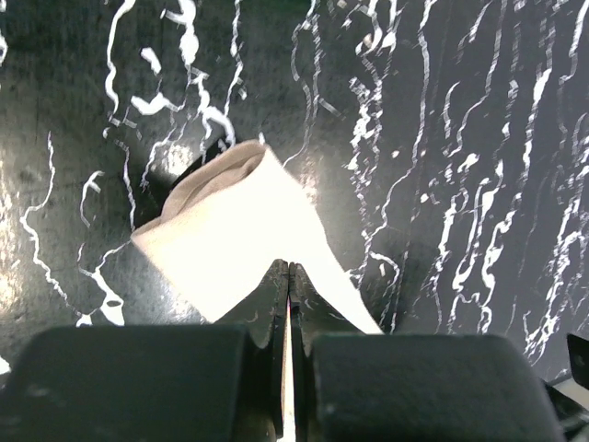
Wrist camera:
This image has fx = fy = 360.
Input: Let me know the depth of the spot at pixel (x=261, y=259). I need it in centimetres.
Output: 19.9
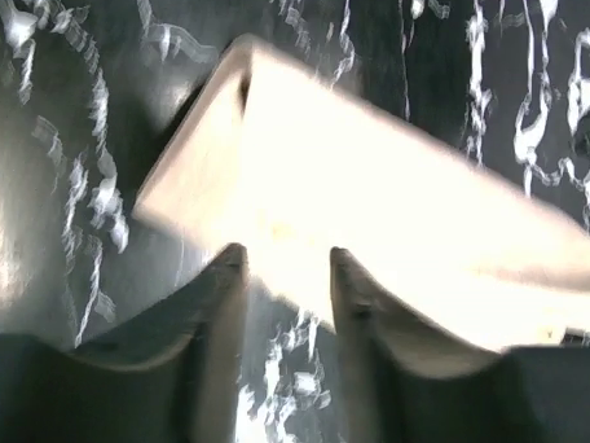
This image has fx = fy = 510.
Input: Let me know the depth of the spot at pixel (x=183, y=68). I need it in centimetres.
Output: 20.3
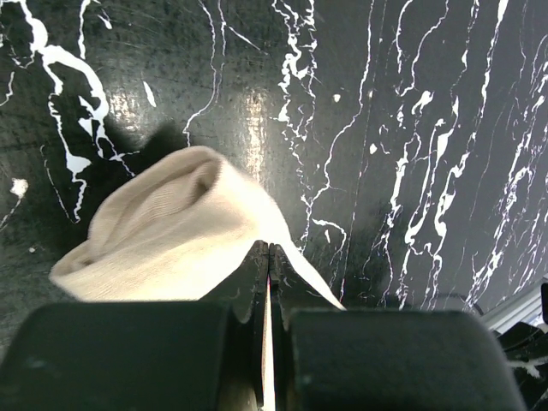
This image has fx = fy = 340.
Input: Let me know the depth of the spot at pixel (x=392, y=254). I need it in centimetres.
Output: 27.8
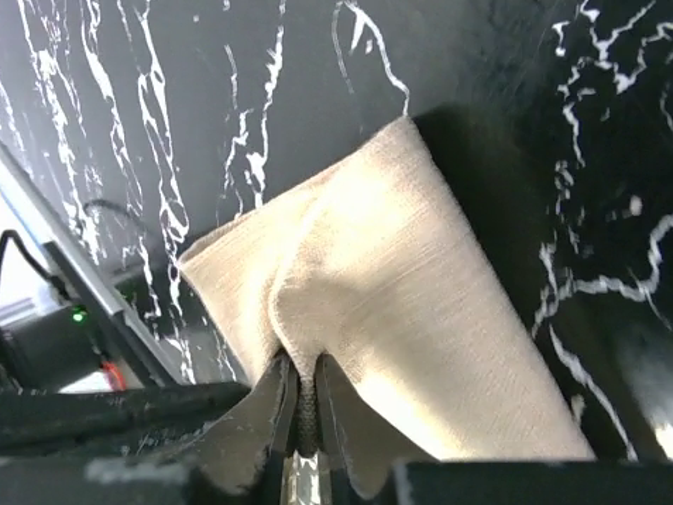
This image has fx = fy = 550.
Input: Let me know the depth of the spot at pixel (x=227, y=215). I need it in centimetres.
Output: 21.6
